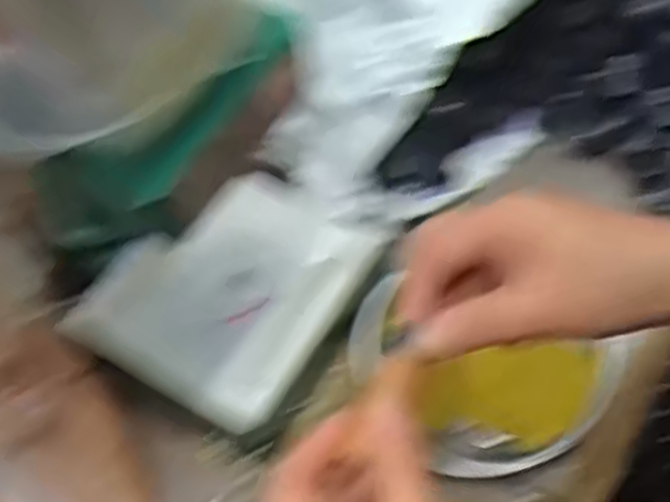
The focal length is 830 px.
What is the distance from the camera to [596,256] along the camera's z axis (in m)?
0.32

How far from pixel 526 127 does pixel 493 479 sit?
0.23 meters

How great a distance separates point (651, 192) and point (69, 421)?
34.5 cm

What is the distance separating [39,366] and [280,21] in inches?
9.19

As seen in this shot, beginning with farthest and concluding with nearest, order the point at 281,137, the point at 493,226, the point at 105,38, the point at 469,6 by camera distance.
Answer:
the point at 281,137
the point at 469,6
the point at 493,226
the point at 105,38

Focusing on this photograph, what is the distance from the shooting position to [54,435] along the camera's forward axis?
0.43 meters

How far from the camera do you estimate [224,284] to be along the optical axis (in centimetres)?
44.2

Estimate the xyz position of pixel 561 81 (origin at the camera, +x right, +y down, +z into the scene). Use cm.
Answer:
(14.1, -10.6, 51.4)

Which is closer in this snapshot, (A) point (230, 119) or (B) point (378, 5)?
(A) point (230, 119)

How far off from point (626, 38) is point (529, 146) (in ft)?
0.28

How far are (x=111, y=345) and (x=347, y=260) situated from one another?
12.9 cm

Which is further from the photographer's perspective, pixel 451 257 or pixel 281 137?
pixel 281 137

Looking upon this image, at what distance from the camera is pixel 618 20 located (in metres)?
0.50

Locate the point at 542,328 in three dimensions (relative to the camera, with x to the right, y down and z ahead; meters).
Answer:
(0.083, 0.031, 0.331)

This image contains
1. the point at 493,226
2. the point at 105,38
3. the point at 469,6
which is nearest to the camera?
the point at 105,38

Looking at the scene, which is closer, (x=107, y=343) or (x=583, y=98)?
(x=107, y=343)

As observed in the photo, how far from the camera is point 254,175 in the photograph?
477 mm

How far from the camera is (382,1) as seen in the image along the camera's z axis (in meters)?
0.45

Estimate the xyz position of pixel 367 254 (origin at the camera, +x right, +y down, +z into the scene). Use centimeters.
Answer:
(1.8, 0.2, 45.1)

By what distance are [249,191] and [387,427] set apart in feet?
0.62

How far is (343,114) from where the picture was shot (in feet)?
1.49

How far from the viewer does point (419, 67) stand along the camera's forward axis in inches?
16.66

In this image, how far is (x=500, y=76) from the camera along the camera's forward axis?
51.9 cm
